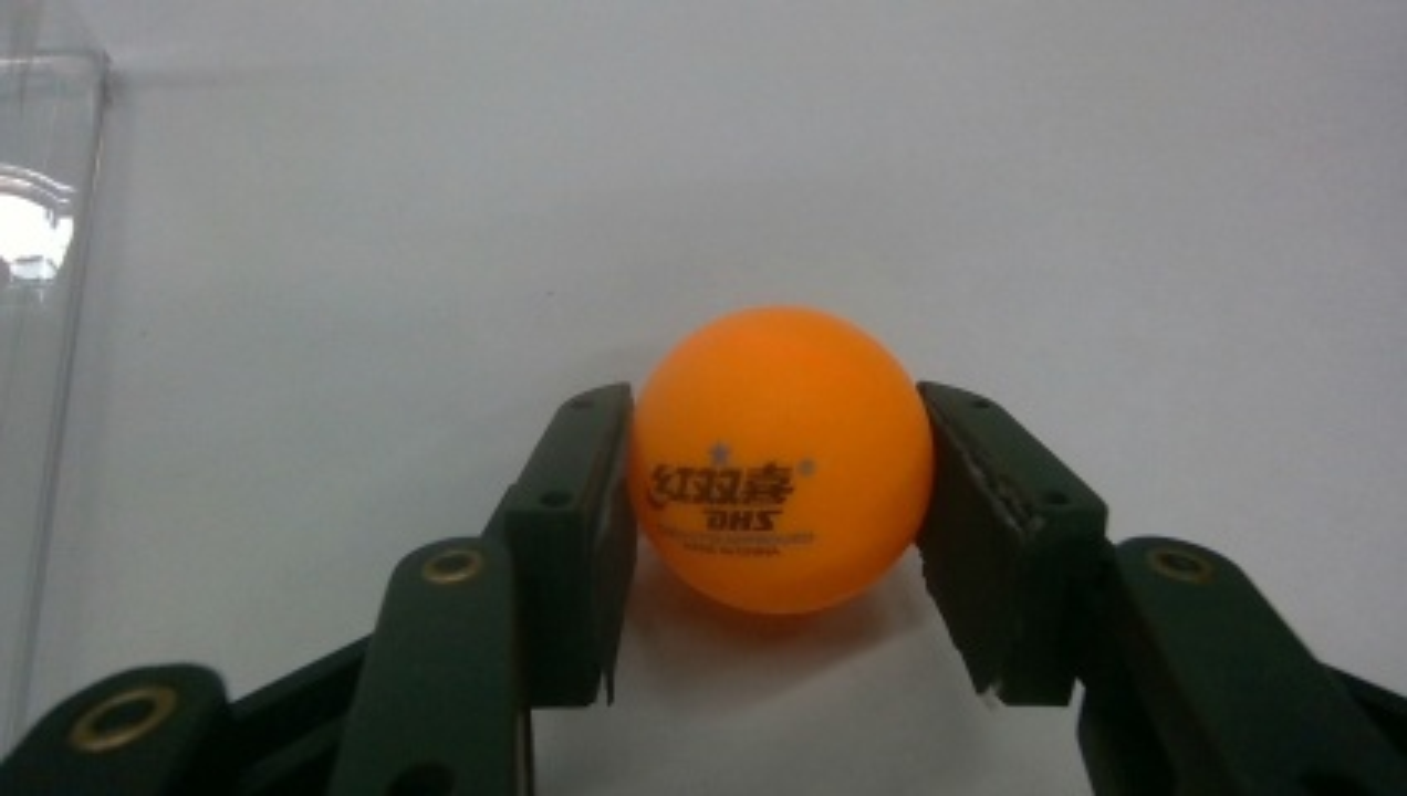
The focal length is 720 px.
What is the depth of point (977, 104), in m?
0.18
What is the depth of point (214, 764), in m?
0.05
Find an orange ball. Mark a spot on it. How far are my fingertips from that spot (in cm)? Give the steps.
Where the fingertips would meet: at (765, 446), depth ~ 11.4 cm
Orange ball: at (778, 475), depth ~ 6.7 cm
Ahead = object depth - fingertip depth = 6.7 - 11.4 = -4.7 cm
Right of the fingertips ~ -0.3 cm
Down from the fingertips ~ 0.0 cm
Total distance = sqrt(ahead**2 + right**2 + down**2) = sqrt((-4.7)**2 + (-0.3)**2 + 0.0**2) = 4.7 cm
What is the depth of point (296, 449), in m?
0.11
